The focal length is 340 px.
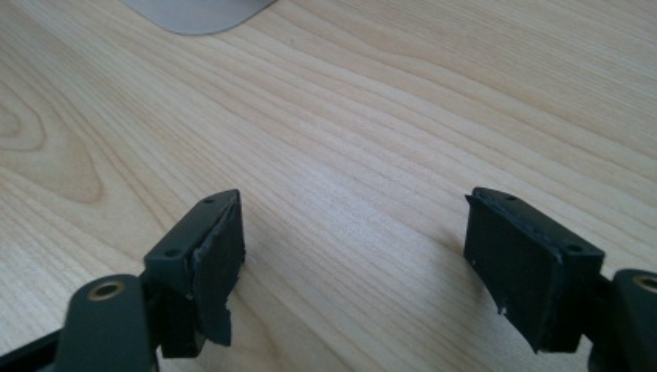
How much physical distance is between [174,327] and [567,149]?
140mm

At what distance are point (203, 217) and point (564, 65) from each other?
0.534ft

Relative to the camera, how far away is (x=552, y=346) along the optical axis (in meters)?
0.06

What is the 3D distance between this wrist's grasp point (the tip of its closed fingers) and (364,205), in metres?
0.004

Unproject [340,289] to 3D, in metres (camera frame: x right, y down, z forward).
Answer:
(0.004, 0.030, 0.099)

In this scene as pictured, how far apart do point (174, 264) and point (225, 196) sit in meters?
0.03

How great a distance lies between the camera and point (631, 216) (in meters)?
0.11

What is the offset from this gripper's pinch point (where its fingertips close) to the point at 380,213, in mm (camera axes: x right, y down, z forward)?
(9, 2, -1)

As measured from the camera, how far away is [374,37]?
157mm

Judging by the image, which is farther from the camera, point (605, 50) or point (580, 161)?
point (605, 50)

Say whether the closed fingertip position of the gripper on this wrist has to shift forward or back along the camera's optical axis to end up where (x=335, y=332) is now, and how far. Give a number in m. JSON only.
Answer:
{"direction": "back", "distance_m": 0.019}

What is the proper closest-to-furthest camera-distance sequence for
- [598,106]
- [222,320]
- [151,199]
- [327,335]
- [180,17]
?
[222,320] → [327,335] → [151,199] → [598,106] → [180,17]

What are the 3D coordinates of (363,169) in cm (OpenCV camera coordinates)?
(1.3, -0.6, 12.0)

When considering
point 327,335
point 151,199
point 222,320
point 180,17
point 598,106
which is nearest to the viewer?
point 222,320

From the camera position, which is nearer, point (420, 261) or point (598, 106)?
point (420, 261)

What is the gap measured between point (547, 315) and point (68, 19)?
0.22 metres

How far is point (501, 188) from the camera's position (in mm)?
117

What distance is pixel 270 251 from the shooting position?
0.343ft

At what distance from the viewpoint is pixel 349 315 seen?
9.5 cm

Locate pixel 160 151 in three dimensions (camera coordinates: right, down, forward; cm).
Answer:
(-6.2, -1.3, 12.4)

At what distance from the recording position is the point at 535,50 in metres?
0.15

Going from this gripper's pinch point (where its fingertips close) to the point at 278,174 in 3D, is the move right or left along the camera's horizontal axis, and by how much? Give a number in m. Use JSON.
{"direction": "left", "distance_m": 0.026}

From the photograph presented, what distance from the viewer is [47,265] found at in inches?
4.07

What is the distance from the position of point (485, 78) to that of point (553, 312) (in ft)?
0.37

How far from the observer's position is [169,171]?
0.393 ft

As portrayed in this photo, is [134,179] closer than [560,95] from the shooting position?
Yes
